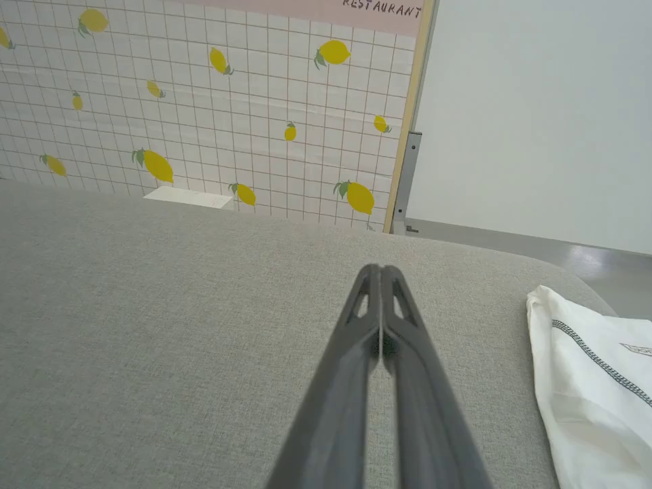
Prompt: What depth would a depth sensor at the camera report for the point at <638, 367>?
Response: 25.4 cm.

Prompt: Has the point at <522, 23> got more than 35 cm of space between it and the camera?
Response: Yes.

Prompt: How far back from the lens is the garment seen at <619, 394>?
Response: 22.9 cm.

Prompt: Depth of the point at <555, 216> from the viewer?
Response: 104.0 cm.

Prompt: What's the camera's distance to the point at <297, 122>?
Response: 89.3 cm.

